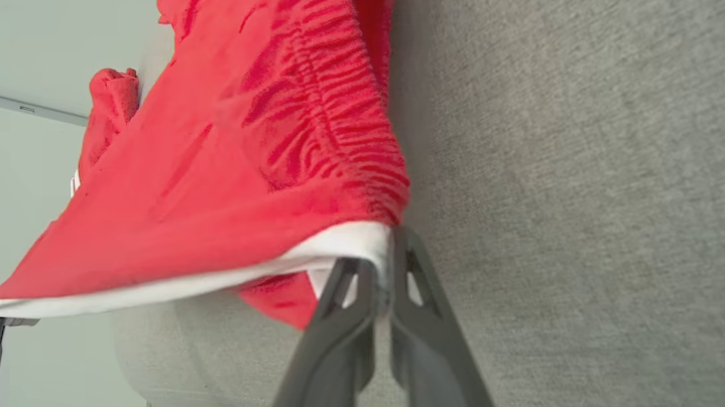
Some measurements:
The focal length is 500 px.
(1) What is the distance between the camera and the point at <444, 248>? (Unit: centimeters)
Solution: About 14.4cm from the camera.
(2) What depth does the camera see the point at <40, 127> at? (Unit: centimeters)
Solution: About 127.2cm.
(3) What distance is the point at <575, 196> from the camera at? (Unit: centimeters)
Solution: Estimated at 11.2cm.
(4) Nearer to camera: the point at <482, 119>, or the point at <613, 75>?
Solution: The point at <613, 75> is nearer the lens.
(5) Looking at this photo, what's the depth of the point at <468, 117>? (Unit: centimeters)
Solution: It's roughly 13.1cm from the lens.
